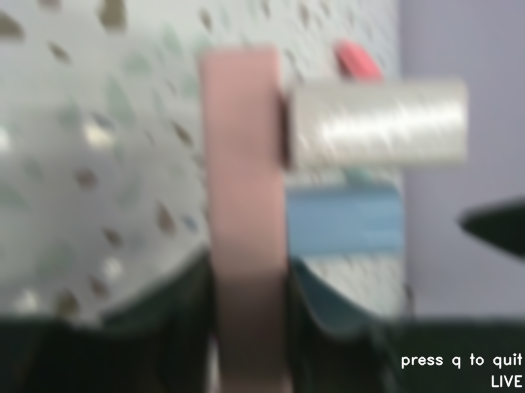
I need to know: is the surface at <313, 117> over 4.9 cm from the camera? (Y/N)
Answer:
Y
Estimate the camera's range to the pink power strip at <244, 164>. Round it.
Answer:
around 11 cm
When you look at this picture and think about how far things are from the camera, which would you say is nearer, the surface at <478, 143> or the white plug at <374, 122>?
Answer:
the white plug at <374, 122>
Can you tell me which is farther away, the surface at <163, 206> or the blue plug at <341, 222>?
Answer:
the surface at <163, 206>
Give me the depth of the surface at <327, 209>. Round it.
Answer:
around 11 cm
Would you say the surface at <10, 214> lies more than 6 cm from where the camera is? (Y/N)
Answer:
Y
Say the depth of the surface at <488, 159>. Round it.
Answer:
around 62 cm
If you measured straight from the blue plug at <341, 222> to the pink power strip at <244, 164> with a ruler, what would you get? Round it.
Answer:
around 4 cm
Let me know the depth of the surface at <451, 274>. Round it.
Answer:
around 70 cm
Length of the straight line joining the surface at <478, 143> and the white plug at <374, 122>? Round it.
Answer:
around 66 cm
